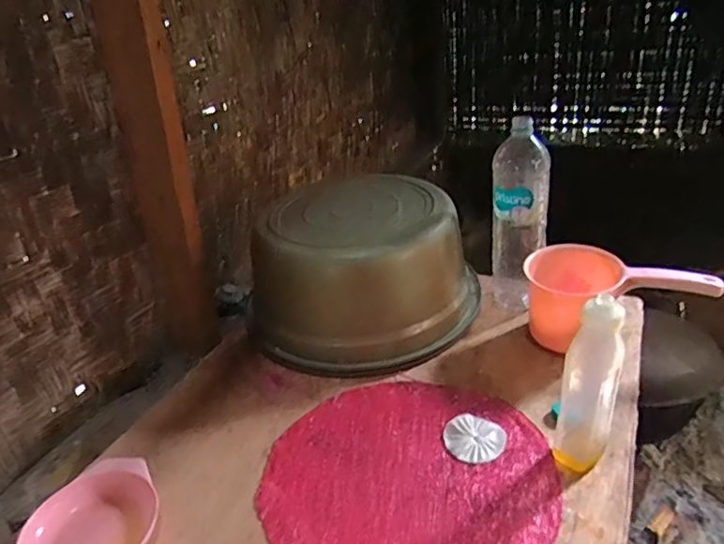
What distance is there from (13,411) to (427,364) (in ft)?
2.034

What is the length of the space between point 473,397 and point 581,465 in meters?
0.170

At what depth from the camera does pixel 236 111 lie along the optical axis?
3.752 ft

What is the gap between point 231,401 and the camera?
0.825 m

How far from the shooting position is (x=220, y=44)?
1.060 meters

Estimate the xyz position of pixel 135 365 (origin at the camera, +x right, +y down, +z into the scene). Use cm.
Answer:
(-41.9, 17.3, 104.6)

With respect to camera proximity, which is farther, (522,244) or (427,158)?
(427,158)

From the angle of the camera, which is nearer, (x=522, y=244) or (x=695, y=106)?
(x=522, y=244)

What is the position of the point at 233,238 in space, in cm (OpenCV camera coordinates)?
(-27.5, -7.1, 120.5)

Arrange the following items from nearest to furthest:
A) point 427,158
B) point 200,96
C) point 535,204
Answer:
point 535,204, point 200,96, point 427,158

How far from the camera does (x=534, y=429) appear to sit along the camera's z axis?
0.731m

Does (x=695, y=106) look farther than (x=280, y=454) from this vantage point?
Yes

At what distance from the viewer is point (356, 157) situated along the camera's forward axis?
163.6 centimetres

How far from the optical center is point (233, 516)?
676 millimetres

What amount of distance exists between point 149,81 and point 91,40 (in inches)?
3.95

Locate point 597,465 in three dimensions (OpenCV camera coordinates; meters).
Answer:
(0.281, 0.231, 0.674)

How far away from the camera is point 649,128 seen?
6.063 ft

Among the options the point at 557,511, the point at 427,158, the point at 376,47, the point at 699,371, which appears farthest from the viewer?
the point at 427,158

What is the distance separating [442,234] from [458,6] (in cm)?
134.8

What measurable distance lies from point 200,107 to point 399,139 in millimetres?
952

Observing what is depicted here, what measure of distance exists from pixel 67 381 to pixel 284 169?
67.4cm

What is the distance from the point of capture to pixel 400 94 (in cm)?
185.7

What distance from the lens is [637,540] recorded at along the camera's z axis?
158.7 centimetres
